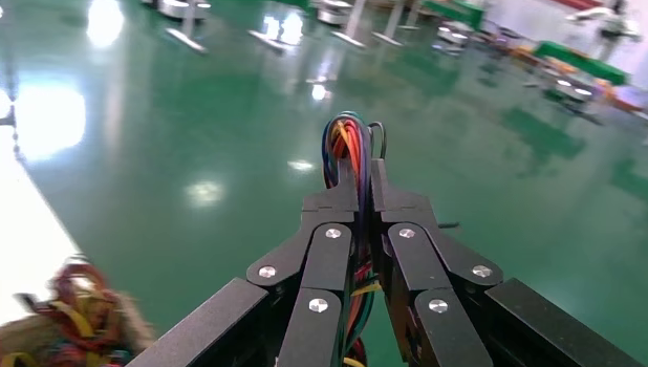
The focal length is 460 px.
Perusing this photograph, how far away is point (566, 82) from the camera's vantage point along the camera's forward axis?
588.3 cm

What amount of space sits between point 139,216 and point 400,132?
6.842ft

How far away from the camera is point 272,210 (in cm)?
207.6

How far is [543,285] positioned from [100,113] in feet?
8.094

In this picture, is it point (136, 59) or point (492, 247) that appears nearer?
point (492, 247)

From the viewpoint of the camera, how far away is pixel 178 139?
7.800 feet

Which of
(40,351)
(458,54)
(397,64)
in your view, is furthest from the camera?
(458,54)

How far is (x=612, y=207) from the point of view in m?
3.356

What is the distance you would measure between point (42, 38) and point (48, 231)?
8.957 feet

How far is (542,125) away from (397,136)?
2.060 meters

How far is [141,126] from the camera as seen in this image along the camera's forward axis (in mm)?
2389

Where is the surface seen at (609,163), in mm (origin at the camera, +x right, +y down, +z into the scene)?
(2638, -189, 4143)

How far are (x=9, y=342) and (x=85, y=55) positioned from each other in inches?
117.77

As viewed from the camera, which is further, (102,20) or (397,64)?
(397,64)

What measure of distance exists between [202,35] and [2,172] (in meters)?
3.161

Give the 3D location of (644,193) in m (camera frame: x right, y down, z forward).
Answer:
(2.676, 0.083, 3.745)

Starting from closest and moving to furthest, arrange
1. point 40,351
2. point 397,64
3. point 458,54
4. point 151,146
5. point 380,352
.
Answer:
point 40,351 → point 380,352 → point 151,146 → point 397,64 → point 458,54

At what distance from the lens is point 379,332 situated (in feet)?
5.575

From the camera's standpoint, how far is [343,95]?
354.5cm

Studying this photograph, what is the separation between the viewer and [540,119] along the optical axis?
4.664 m

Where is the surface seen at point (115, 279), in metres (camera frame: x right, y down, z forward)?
(-0.700, 0.322, 1.556)

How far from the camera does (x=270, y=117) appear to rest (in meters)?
2.838

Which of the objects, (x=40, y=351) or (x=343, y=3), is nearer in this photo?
(x=40, y=351)
